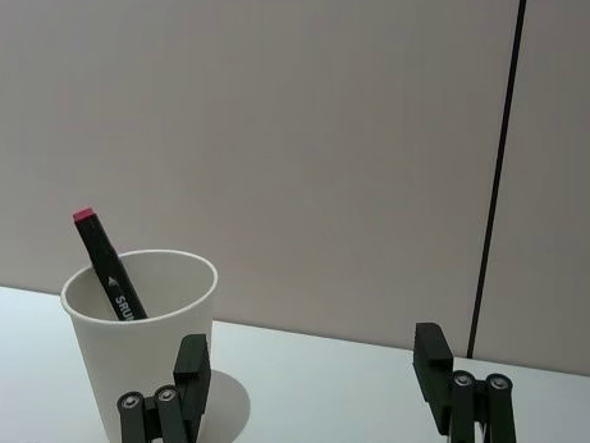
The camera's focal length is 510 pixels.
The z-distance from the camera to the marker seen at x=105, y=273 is 31.7 cm.
